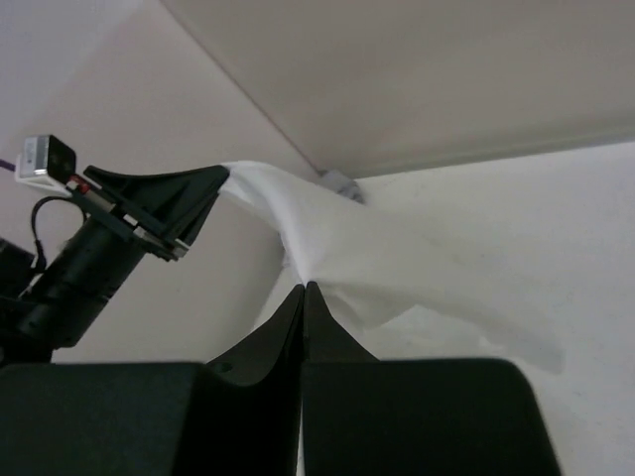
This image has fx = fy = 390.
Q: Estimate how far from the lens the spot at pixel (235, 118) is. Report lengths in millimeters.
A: 905
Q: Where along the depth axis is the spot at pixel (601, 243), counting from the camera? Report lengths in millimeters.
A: 498
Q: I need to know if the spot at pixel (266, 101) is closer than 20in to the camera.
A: no
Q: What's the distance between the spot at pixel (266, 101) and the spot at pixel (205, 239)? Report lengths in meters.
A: 0.346
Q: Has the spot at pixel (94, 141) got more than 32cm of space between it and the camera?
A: yes
